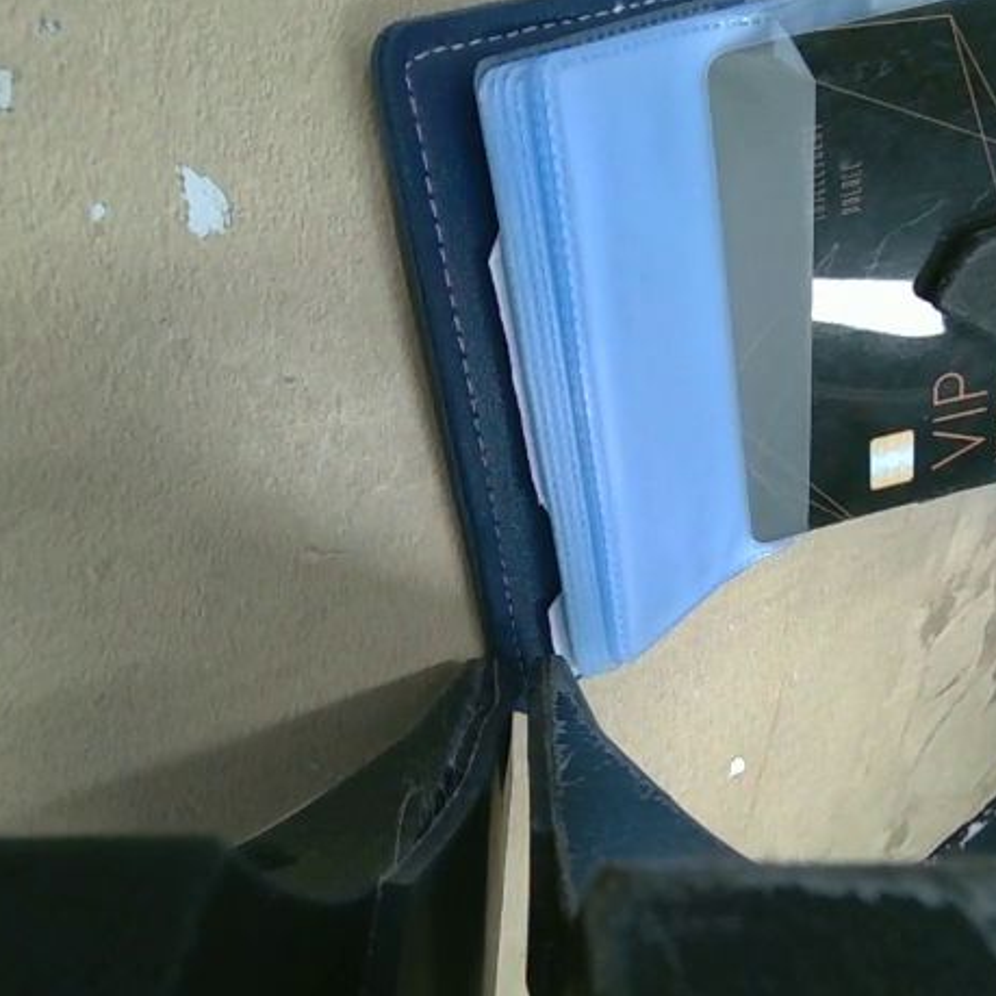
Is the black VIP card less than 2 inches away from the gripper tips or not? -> No
